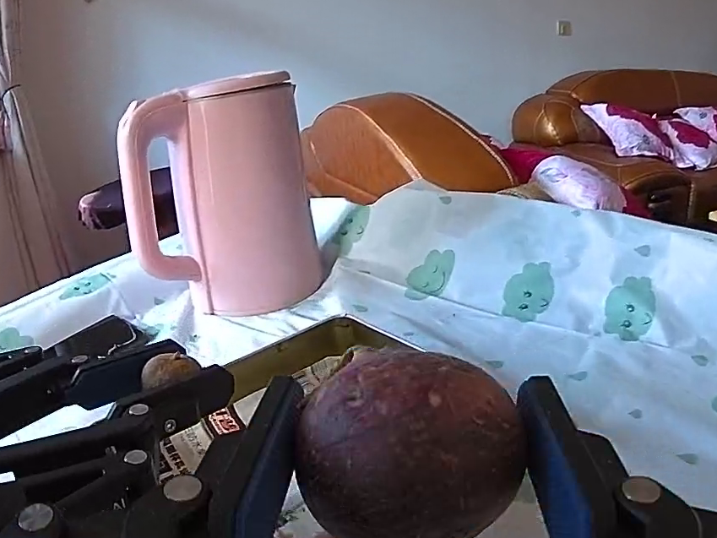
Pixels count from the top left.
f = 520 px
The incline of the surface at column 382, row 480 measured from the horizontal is 55 degrees.
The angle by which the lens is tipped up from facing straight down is 66 degrees.
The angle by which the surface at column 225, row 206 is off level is 87 degrees.
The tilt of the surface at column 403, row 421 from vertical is 61 degrees.
